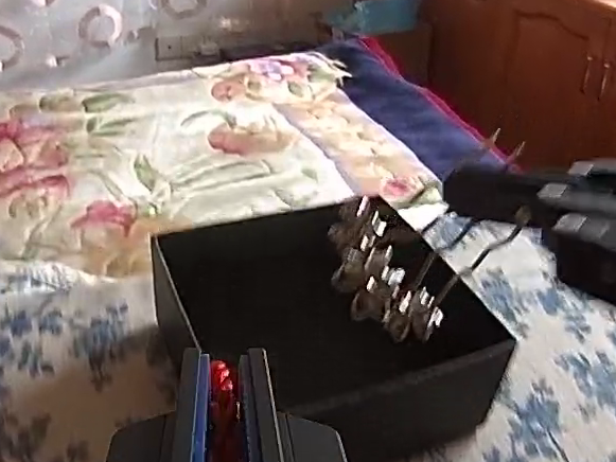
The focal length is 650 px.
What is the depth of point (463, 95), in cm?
185.8
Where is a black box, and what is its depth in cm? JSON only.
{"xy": [234, 287], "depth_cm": 33.7}
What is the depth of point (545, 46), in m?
1.515
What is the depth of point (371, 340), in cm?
32.0
